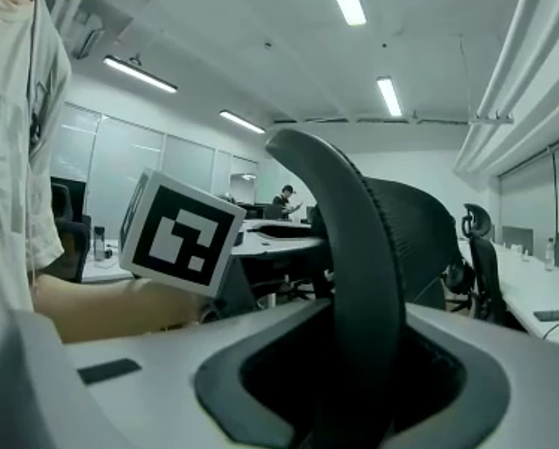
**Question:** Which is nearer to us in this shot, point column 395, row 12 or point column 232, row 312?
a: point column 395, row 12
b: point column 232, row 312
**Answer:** b: point column 232, row 312

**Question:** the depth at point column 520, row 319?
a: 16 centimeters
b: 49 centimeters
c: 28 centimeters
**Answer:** b: 49 centimeters

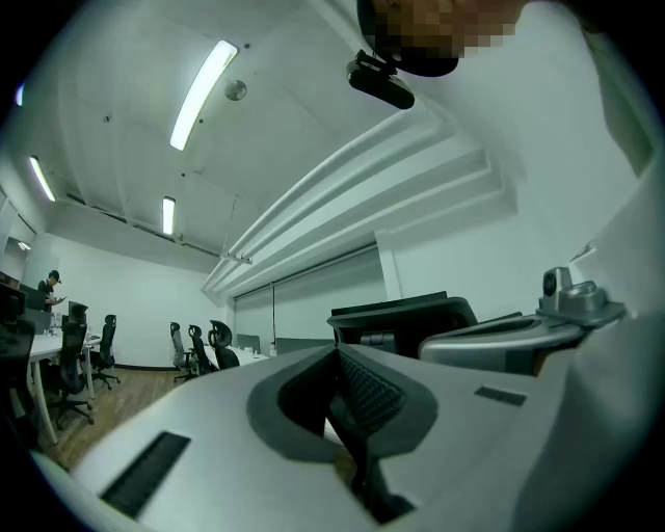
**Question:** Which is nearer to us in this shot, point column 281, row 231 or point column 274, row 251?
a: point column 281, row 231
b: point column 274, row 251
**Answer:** a: point column 281, row 231

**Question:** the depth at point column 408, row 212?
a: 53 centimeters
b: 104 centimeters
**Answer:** b: 104 centimeters

